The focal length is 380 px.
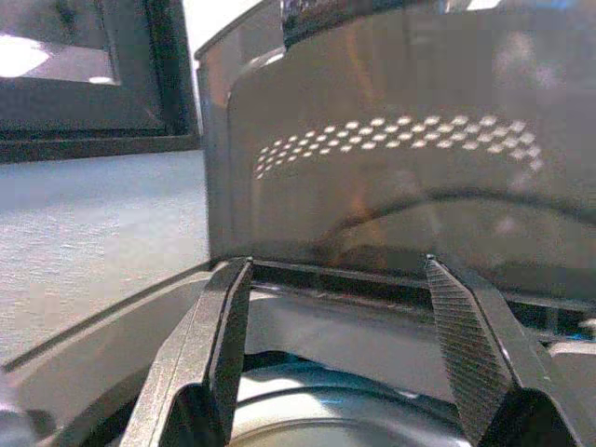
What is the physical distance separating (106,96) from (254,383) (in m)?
0.44

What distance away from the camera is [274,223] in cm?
41.6

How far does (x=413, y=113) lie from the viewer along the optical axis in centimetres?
30.7

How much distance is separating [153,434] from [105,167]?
537mm

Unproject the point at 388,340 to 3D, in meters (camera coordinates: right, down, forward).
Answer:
(0.077, 0.103, 0.320)

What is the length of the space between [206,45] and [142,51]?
0.647ft

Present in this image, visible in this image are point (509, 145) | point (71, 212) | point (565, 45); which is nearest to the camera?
point (565, 45)

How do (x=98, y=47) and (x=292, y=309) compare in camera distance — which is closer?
(x=292, y=309)

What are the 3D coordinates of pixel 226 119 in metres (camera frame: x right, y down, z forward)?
(-0.081, -0.113, 0.425)

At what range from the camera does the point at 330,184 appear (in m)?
0.37

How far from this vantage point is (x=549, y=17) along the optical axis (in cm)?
24.1

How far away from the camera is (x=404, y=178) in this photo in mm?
325

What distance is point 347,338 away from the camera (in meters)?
0.35

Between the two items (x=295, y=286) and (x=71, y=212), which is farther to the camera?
(x=71, y=212)

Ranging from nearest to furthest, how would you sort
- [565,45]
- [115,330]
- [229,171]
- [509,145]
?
[565,45] < [509,145] < [115,330] < [229,171]

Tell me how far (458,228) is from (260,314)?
216 millimetres

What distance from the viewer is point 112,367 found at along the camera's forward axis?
35.5cm

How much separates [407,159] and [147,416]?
295 mm

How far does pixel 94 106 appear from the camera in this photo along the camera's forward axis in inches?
20.47

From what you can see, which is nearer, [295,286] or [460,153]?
[460,153]

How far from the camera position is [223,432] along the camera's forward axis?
0.245ft

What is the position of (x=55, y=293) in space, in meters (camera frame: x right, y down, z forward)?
(-0.314, 0.096, 0.484)

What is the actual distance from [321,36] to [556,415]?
0.34m
